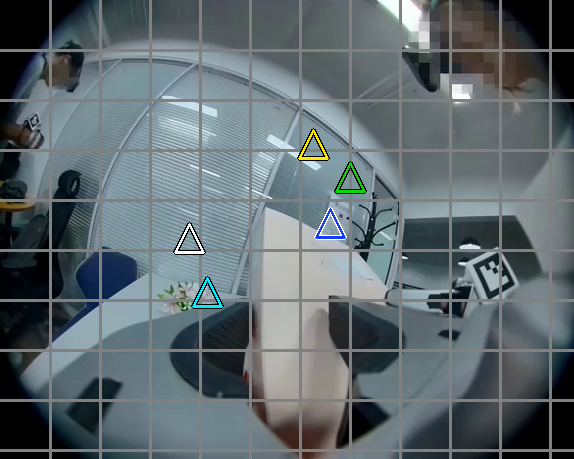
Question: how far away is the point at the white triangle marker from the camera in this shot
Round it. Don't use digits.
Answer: sixty-eight centimetres

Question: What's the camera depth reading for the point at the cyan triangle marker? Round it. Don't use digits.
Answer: thirty-eight centimetres

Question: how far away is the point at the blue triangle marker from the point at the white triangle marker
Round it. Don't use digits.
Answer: one hundred one centimetres

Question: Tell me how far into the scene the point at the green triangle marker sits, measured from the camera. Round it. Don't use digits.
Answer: one hundred twenty centimetres

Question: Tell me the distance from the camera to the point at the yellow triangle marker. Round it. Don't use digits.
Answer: one hundred two centimetres

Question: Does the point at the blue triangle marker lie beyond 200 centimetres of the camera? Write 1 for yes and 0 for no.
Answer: 0

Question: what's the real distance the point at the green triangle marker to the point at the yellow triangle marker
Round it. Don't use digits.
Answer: forty-eight centimetres

